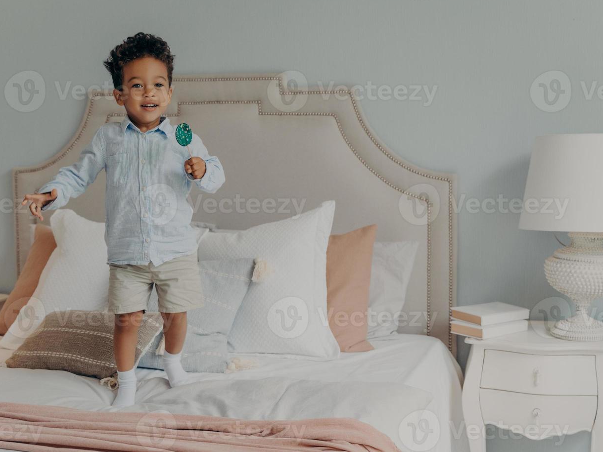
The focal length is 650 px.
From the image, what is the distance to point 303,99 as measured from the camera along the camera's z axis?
2.51 m

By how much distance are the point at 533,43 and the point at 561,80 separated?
6.6 inches

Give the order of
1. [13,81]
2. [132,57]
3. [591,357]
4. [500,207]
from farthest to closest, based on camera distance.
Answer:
[13,81] > [500,207] > [591,357] > [132,57]

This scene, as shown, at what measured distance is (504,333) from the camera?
2116 millimetres

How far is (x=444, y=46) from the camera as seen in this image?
2396 mm

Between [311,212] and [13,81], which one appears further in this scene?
[13,81]

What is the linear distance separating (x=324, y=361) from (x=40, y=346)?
0.85m

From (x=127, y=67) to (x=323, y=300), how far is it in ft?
3.16

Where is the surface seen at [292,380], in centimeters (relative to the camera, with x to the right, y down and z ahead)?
(-2, 40, 170)

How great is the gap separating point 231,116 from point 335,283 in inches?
32.6

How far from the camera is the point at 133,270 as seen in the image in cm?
174

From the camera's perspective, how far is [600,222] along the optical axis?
192cm

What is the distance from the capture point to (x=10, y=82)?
294 cm

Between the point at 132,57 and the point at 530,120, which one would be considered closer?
the point at 132,57

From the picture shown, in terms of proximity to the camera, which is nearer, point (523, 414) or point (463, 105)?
point (523, 414)

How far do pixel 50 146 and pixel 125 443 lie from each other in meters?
1.93

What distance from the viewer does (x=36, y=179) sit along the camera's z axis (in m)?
2.87

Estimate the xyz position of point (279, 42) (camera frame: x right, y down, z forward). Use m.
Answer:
(-0.09, -0.72, 2.57)

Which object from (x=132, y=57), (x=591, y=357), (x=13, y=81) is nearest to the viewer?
(x=132, y=57)

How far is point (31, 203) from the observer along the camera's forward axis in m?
1.58

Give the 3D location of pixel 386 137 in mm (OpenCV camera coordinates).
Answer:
(323, -337, 2476)

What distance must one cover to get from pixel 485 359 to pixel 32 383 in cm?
135

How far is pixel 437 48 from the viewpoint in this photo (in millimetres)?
2405
